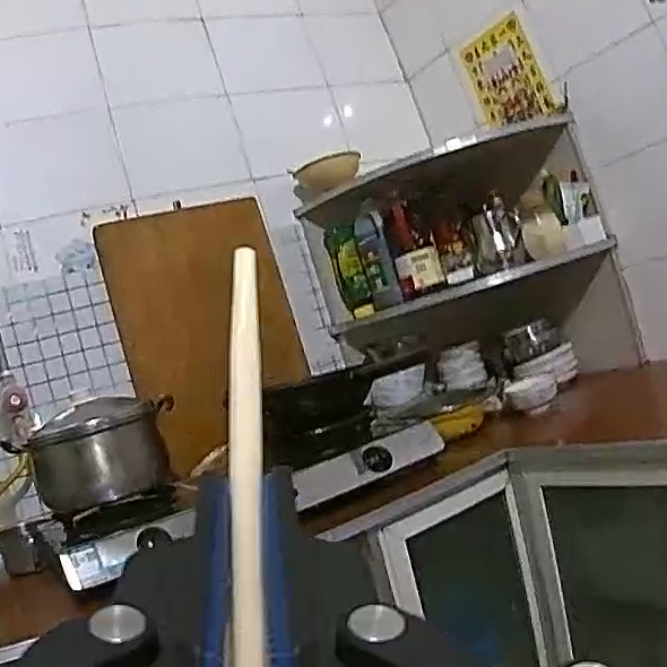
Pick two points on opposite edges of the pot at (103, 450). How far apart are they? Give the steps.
Actual size ≈ 17.7 cm
Opposite edges: (81, 402), (112, 502)
Size in pixels = √((112 − 81)² + (502 − 402)²) = 105 px
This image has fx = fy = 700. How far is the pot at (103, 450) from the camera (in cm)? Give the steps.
Depth = focal length × actual size ÷ size in pixels = 700 × 17.7 ÷ 105 = 118.0 cm
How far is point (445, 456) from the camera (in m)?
1.276
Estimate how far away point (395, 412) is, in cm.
146.7
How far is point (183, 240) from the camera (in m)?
1.653
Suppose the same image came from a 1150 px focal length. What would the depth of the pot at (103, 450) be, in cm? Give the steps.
Depth = focal length × actual size ÷ size in pixels = 1150 × 17.7 ÷ 105 = 193.9 cm
